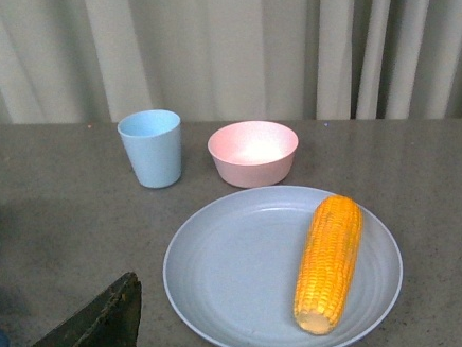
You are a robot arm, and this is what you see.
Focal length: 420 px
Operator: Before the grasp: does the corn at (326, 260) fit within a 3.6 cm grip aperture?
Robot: No.
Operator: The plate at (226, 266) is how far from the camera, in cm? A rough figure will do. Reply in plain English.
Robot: Maybe 42 cm.
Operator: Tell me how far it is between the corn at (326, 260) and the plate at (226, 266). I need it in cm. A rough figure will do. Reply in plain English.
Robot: 11 cm or so.
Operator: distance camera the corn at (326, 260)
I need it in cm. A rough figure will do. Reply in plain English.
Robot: That's 37 cm.
